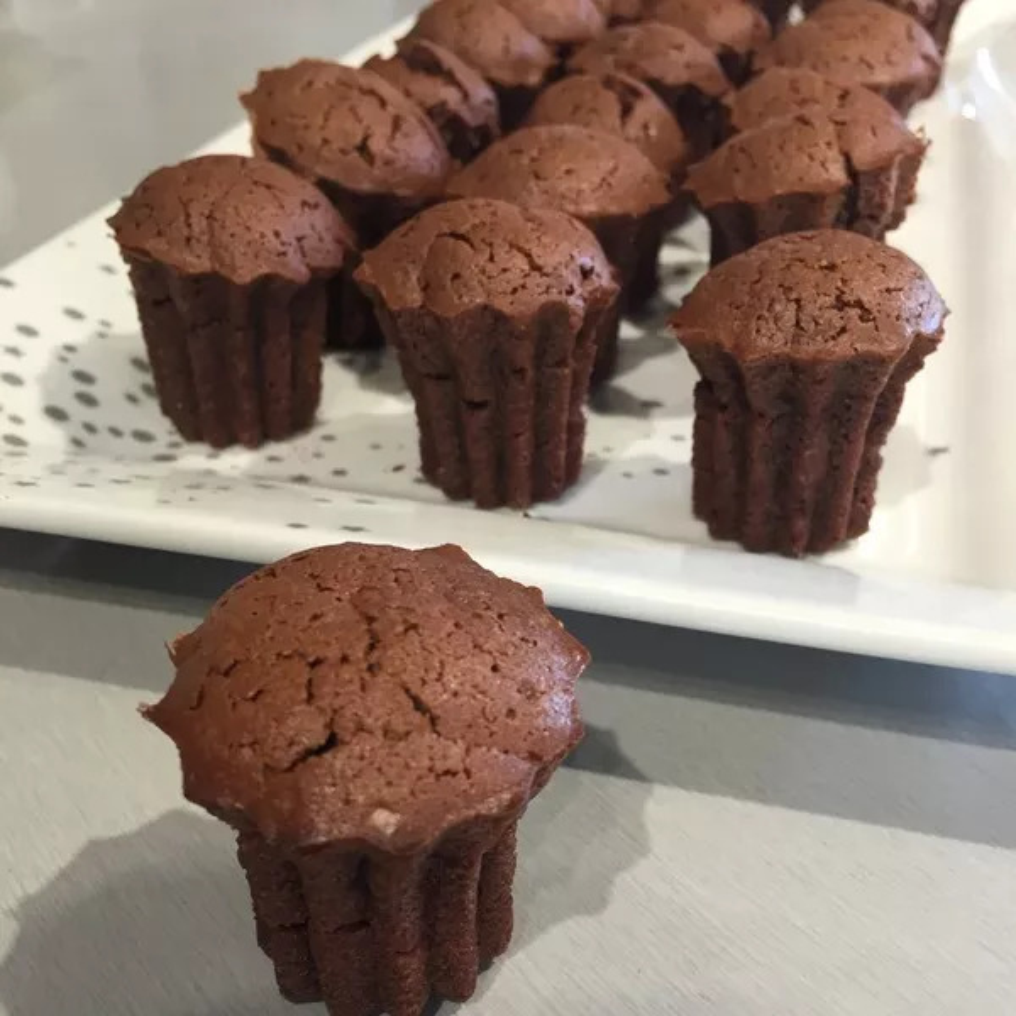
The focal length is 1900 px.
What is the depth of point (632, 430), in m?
0.33
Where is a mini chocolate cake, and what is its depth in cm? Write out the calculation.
Location: (803, 383)
Endpoints: (756, 549), (844, 231)
Apparent size = sqrt((844 - 756)^2 + (549 - 231)^2) = 330 px
Real size: about 4.8 cm
Distance = focal length * real size / apparent size = 1900 * 4.8 / 330 = 27.6 cm
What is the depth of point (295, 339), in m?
0.32
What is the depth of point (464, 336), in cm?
28.6
